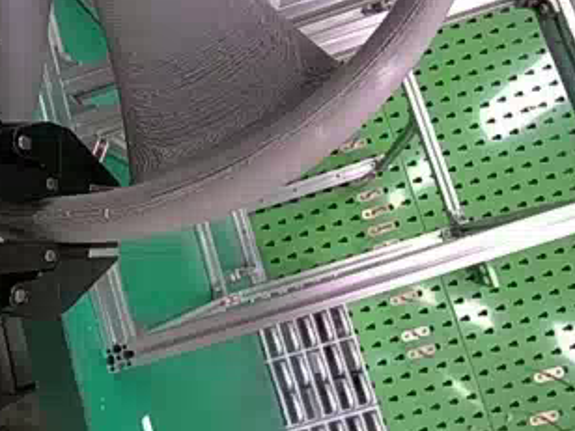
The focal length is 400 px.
Distance from the spot at (566,349) to the spot at (531,359) in mm? Number only.
Answer: 97
Distance from the spot at (495,405) to the spot at (504,269) in mm? Number only.
Answer: 364
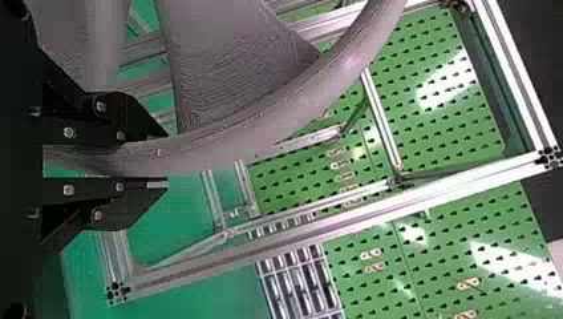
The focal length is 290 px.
Distance from the spot at (454,81) to the spot at (482,118) in mm? Number only.
Answer: 177
Distance from the spot at (335,118) to the spot at (541,17) in mm? Number only.
Answer: 985
